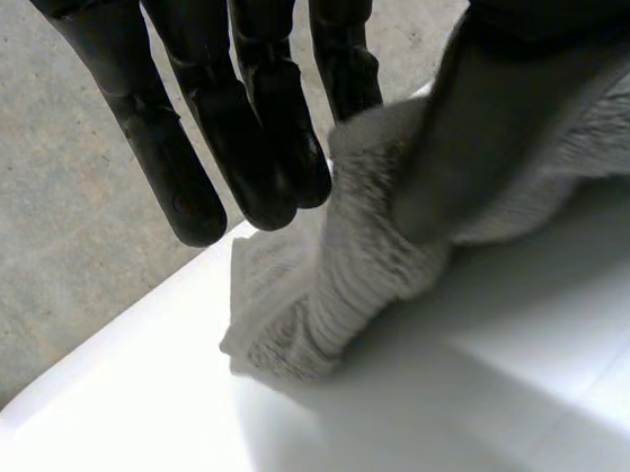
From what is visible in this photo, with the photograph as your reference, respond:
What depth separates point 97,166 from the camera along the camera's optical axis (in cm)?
56.0

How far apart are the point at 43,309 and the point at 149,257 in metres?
0.139

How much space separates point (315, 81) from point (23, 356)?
0.532 m

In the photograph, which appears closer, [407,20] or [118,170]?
[118,170]

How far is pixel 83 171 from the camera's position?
55.6cm

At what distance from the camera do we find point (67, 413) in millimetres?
402

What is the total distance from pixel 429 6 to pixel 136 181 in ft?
1.740

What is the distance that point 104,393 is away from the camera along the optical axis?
0.391 metres

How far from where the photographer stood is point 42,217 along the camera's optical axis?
0.546 meters

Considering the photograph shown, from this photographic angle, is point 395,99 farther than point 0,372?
Yes

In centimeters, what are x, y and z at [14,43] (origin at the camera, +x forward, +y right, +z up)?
(51.5, -34.8, 22.3)

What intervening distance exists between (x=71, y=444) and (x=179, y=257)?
0.972 feet

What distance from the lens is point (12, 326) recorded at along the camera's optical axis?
1.798ft

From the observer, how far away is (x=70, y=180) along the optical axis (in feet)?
1.810

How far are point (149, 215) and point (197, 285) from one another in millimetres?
145

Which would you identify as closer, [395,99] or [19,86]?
[19,86]

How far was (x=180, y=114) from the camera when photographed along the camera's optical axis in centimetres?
58.7

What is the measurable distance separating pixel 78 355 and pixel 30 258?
13.2 cm

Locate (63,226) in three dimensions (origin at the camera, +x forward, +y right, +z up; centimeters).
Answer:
(55.5, -31.2, 1.1)

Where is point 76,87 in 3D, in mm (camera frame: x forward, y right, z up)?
(542, -291, 182)

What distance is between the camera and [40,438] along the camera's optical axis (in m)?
0.386
